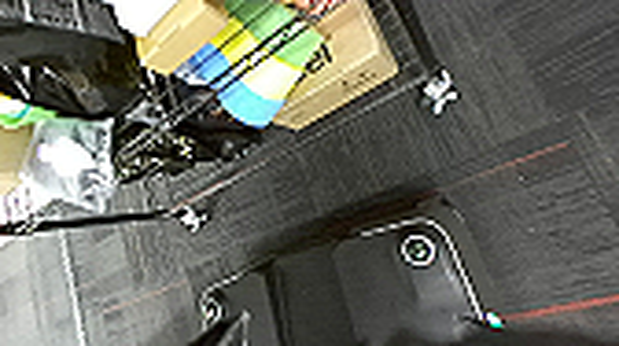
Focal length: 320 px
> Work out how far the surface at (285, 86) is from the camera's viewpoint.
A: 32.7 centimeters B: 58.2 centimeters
B
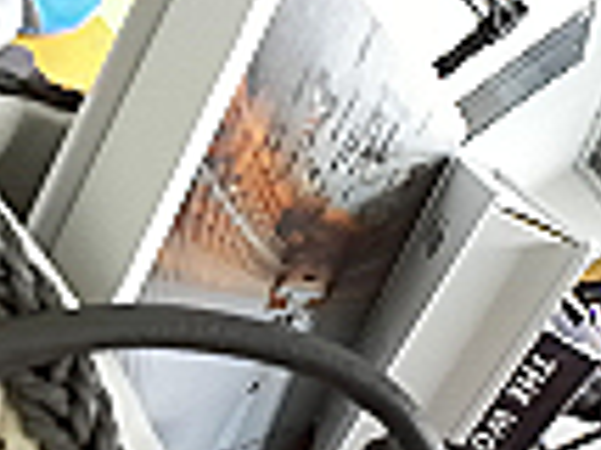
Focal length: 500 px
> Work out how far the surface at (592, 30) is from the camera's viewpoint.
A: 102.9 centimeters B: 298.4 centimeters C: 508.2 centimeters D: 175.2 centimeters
D
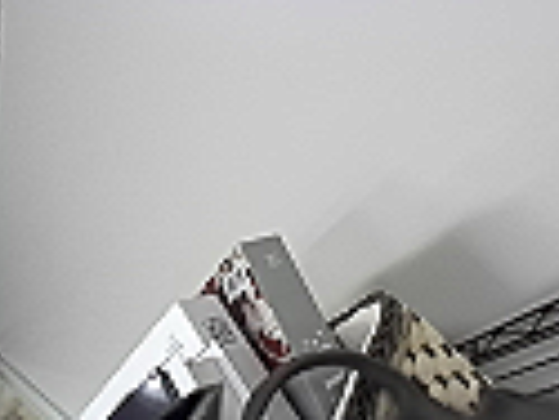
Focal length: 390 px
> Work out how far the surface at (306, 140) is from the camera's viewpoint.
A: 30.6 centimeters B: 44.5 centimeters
B
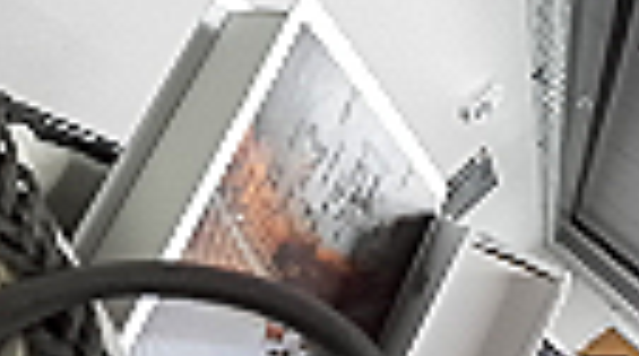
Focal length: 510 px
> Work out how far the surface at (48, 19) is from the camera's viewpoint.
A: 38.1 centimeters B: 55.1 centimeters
B
